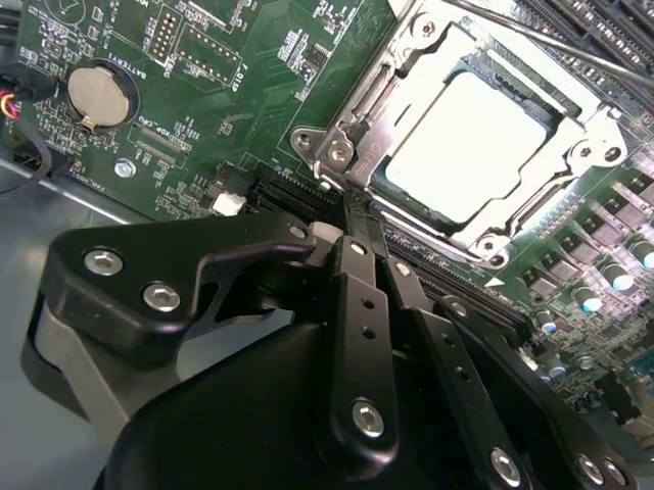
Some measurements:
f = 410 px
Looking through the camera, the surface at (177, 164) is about 0.153 metres away.
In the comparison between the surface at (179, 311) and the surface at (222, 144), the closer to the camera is the surface at (179, 311).
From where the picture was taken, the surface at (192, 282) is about 0.076 metres away.
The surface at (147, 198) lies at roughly 0.162 metres from the camera.
